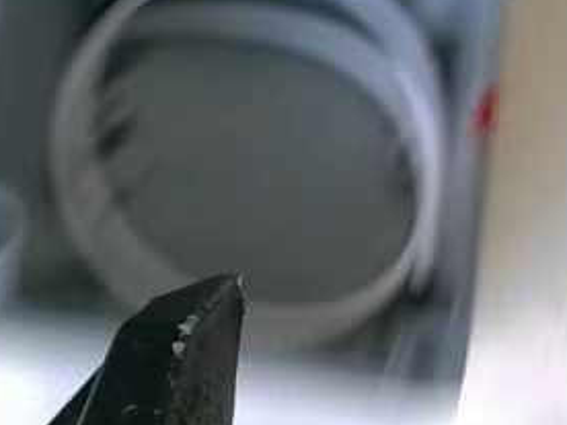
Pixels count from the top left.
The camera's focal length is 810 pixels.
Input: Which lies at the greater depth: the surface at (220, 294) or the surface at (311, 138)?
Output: The surface at (311, 138).
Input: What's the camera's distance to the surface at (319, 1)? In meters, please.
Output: 0.139 m.
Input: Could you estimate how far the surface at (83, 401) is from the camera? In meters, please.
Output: 0.071 m.
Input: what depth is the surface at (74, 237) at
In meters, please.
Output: 0.135 m.
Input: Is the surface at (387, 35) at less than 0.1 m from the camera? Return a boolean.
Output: False
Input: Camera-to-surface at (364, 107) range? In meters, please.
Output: 0.140 m.
